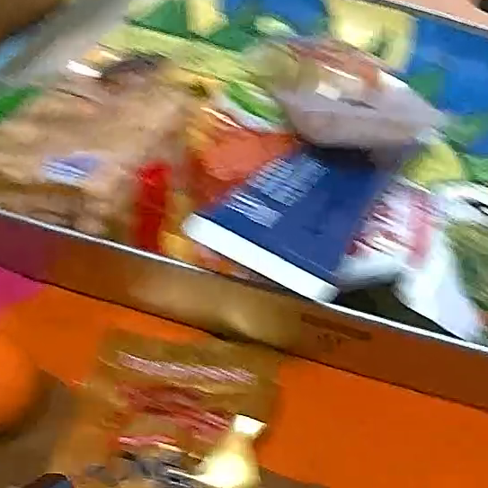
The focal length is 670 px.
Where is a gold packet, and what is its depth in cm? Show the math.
Location: (159, 459)
Opposite edges: (58, 451), (253, 445)
Size in pixels = √((253 - 58)² + (451 - 445)²) = 195 px
Real size ≈ 5.5 cm
Distance = focal length · real size / size in pixels = 670 · 5.5 / 195 = 18.9 cm
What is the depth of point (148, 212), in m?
0.221
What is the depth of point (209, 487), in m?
0.175
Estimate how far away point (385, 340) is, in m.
0.213
